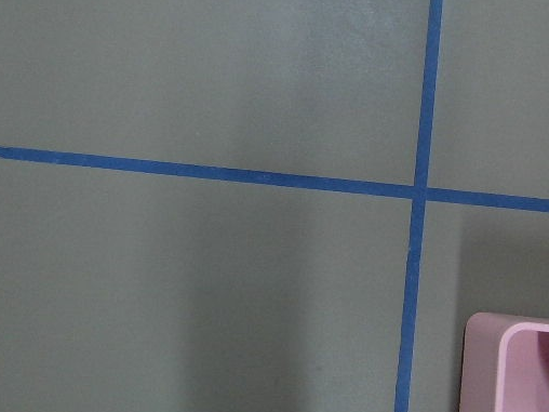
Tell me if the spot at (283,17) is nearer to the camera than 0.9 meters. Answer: Yes.
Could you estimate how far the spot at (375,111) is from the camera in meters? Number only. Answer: 0.386
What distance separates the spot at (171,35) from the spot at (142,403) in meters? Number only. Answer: 0.291
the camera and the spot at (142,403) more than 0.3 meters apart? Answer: Yes.
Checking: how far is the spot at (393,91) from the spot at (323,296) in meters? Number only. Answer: 0.169
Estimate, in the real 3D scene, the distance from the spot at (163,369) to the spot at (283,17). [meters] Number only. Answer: 0.292
